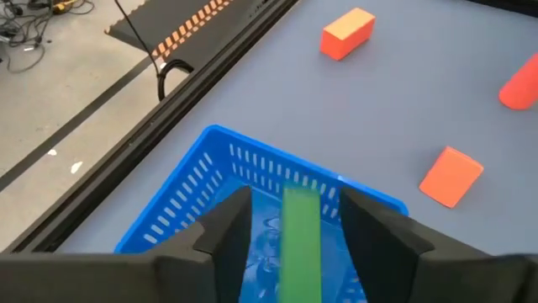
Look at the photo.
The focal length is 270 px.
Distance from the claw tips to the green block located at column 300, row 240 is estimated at 8.8 centimetres.
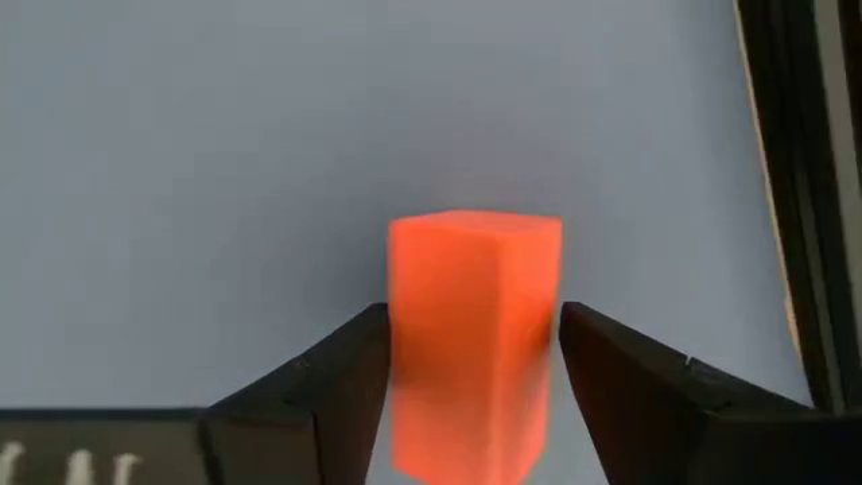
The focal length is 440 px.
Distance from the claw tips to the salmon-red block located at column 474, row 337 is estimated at 2.4 centimetres.
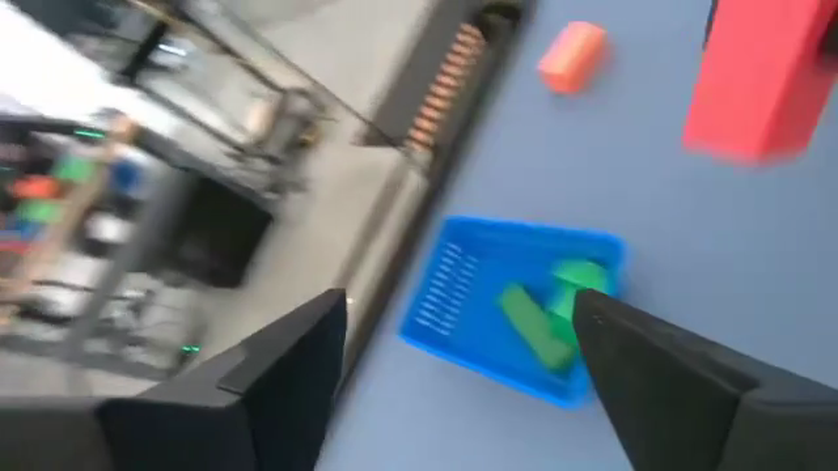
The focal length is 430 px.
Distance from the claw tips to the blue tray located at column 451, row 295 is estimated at 26.7 centimetres.
